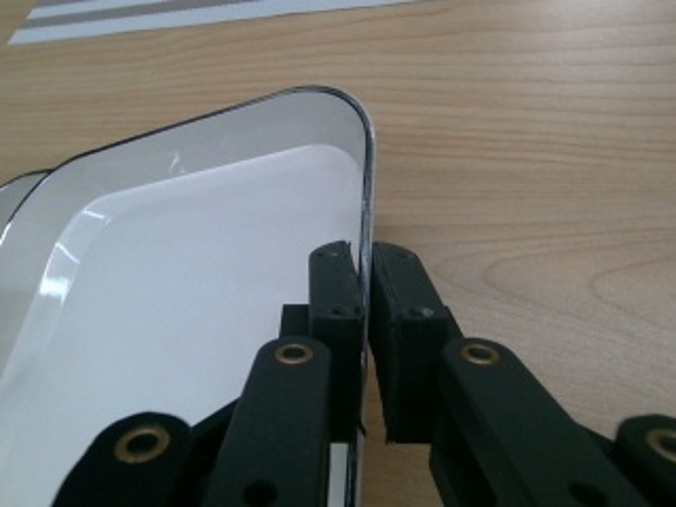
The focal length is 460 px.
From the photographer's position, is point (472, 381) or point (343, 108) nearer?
point (472, 381)

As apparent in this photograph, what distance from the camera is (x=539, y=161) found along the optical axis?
6.28 inches

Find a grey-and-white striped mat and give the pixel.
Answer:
(193, 13)

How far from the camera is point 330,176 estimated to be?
0.166 meters

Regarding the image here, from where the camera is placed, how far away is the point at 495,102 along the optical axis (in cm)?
17.6

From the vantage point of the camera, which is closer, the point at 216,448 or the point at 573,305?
the point at 216,448

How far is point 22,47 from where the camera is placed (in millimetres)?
300

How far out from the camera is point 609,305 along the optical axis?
0.132 meters

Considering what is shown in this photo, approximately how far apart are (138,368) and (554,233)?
14.4cm

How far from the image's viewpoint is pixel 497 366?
6.9 cm

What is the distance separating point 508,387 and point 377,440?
0.230ft

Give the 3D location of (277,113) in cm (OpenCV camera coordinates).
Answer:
(-2.2, -5.1, 16.5)

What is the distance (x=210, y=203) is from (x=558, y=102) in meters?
0.135

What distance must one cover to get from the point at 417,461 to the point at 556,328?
5.4 centimetres

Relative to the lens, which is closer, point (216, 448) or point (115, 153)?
point (216, 448)

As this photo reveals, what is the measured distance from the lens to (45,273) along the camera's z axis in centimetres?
18.5

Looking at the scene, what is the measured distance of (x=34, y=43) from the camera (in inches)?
11.72

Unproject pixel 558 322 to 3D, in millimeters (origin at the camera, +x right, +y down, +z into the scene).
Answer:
(63, 20, 133)
